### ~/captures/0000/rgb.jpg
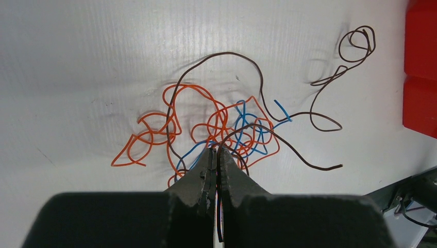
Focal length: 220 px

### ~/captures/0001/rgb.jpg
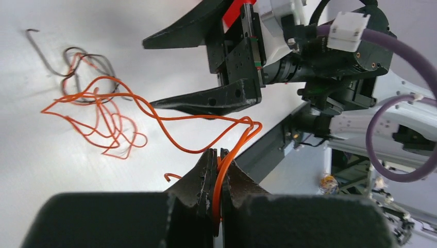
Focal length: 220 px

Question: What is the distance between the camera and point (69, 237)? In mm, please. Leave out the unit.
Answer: 29

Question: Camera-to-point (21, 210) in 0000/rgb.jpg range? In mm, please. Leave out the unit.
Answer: 189

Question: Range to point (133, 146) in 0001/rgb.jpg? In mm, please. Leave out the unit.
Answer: 341

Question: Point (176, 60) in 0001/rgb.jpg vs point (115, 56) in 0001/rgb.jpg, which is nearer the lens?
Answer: point (115, 56) in 0001/rgb.jpg

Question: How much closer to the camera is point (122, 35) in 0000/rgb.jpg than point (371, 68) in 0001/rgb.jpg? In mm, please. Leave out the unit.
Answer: 45

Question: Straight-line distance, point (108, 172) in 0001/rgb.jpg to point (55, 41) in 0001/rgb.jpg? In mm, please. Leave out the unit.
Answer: 178

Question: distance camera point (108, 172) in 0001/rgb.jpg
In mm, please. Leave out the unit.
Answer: 320

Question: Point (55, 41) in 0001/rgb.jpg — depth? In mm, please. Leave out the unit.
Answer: 250

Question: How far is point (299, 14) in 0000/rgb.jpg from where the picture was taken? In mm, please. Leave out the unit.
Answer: 223

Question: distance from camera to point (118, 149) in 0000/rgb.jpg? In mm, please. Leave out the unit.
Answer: 203

